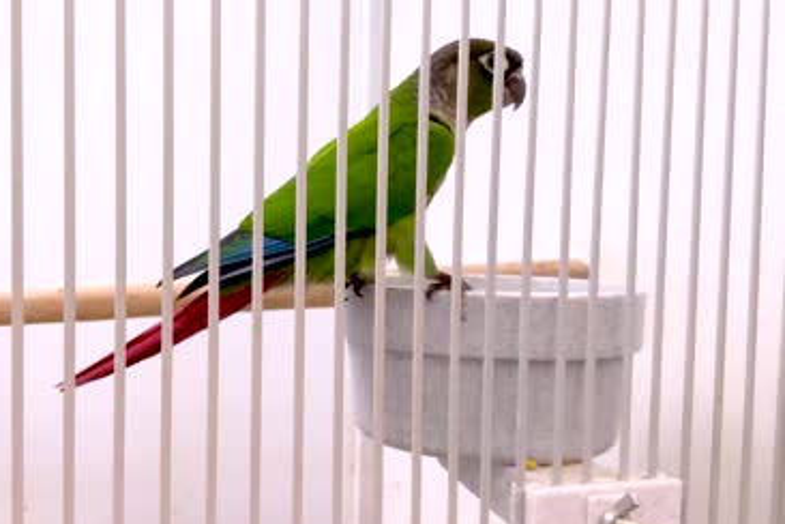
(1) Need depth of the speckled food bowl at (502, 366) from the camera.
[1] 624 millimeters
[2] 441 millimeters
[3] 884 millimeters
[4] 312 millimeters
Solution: 1
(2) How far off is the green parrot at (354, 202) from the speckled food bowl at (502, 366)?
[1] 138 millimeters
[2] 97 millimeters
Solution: 2
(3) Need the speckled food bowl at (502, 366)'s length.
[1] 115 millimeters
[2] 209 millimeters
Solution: 1
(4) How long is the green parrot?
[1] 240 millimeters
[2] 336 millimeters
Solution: 1
